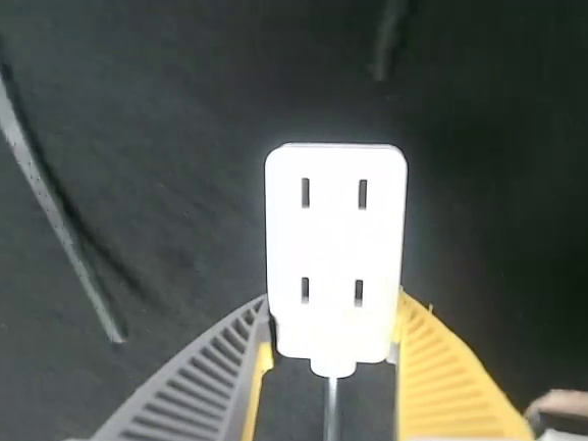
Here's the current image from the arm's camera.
Operator: Let's figure out how wide the white outlet socket at (336, 260) is. Tell me briefly.
Robot: Around 3.3 cm across.
Operator: What depth would a depth sensor at the camera report for the white outlet socket at (336, 260)? Tell me briefly.
Robot: Somewhere near 11.2 cm.
